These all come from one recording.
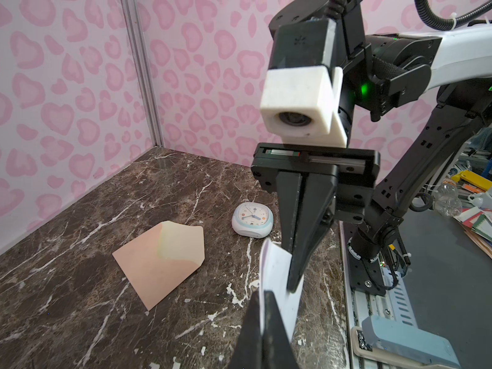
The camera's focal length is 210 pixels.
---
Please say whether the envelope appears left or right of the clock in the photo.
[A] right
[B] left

[B] left

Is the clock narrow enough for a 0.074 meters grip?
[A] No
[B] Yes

[A] No

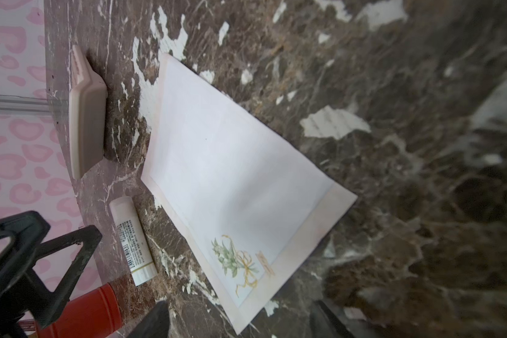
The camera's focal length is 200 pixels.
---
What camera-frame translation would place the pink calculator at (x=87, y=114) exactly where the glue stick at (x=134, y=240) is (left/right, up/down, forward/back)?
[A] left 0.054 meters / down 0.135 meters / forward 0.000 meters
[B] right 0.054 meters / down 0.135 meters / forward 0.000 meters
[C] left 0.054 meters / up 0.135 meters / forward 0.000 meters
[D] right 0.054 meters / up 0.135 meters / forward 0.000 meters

[B] right 0.054 meters / down 0.135 meters / forward 0.000 meters

